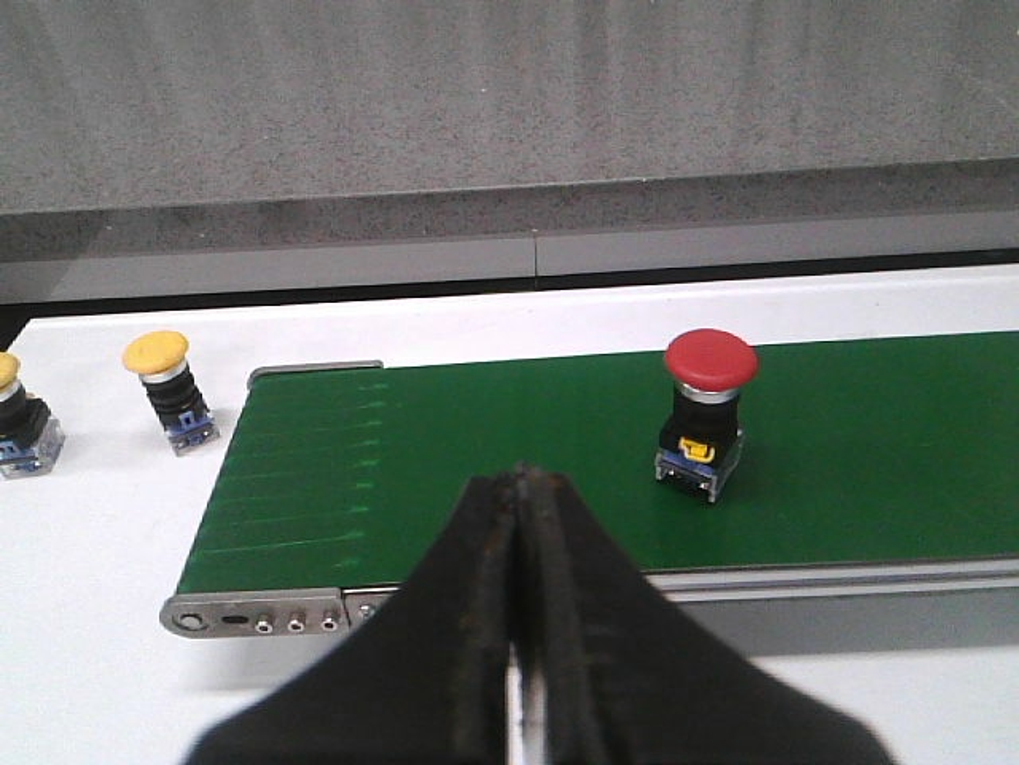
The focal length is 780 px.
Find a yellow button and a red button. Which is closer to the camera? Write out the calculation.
Yellow button: pixel (156, 351), depth ≈ 47.4 cm
Red button: pixel (709, 359), depth ≈ 34.0 cm
Comparison: 34.0 < 47.4
Answer: red button
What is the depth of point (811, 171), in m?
0.559
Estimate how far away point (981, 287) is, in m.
0.593
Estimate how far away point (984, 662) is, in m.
0.368
